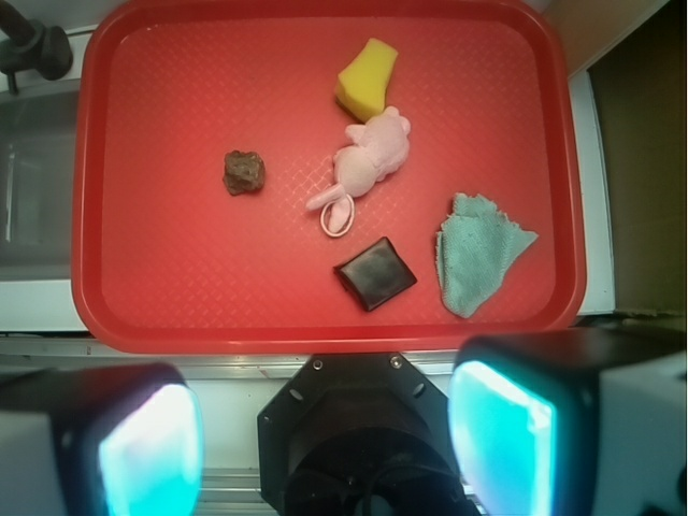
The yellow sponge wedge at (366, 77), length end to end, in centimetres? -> Approximately 5.8 centimetres.
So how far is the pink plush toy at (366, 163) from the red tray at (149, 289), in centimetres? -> Approximately 19.7 centimetres.
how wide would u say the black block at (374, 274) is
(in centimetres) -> Approximately 4.5 centimetres.
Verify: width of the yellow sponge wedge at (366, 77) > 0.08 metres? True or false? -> False.
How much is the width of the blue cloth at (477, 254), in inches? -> Approximately 2.3 inches.
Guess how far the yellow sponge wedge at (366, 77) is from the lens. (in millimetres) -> Approximately 263 millimetres.
